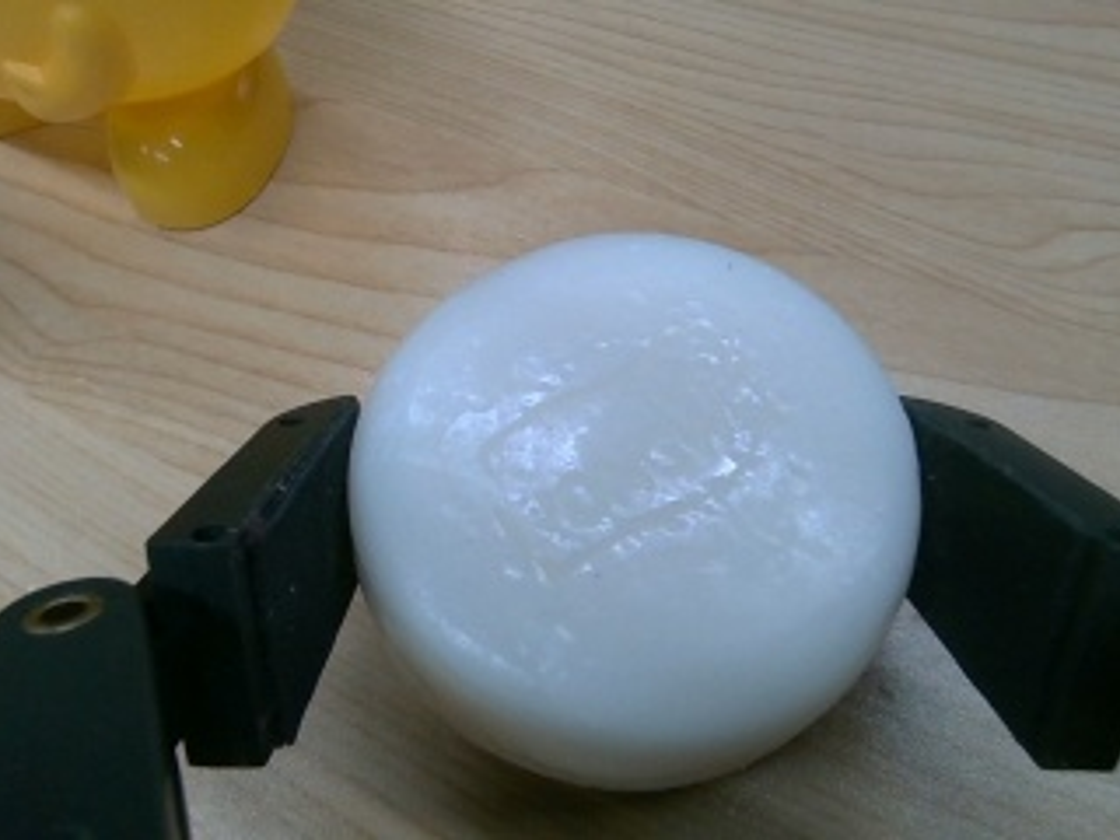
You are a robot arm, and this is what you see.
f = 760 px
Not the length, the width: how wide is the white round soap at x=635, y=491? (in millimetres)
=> 58 mm.
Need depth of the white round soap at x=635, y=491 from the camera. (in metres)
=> 0.075 m.
